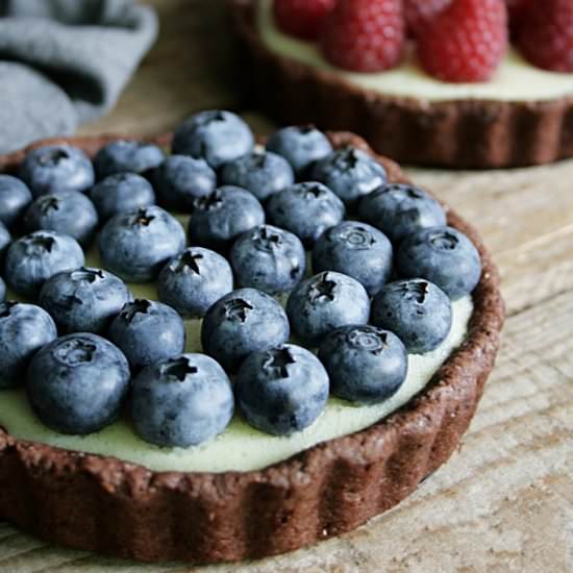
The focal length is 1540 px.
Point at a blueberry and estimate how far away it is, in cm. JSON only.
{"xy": [77, 383], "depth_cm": 23.5}
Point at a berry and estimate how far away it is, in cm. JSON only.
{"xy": [181, 401], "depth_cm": 23.4}
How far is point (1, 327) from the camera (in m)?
0.245
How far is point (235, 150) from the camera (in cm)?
29.6
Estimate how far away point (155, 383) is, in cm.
23.5
